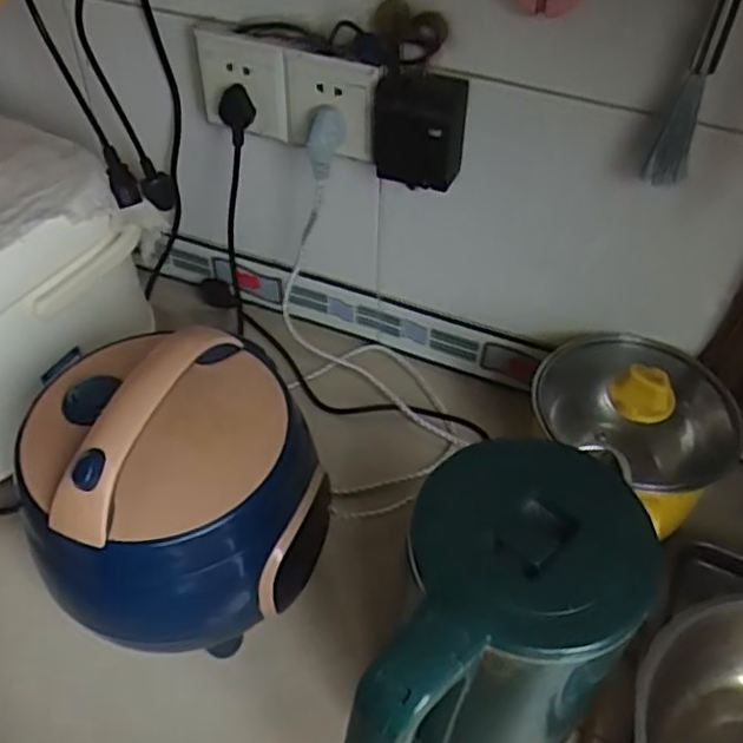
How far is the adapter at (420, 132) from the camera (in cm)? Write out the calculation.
Edges: (420, 70), (420, 189)
Physical size ≈ 9.4 cm
Size in the image = 189 − 70 = 119 px
Focal length ≈ 730 px
Distance from the camera = focal length × physical size / size in the image = 730 × 9.4 / 119 = 57.7 cm
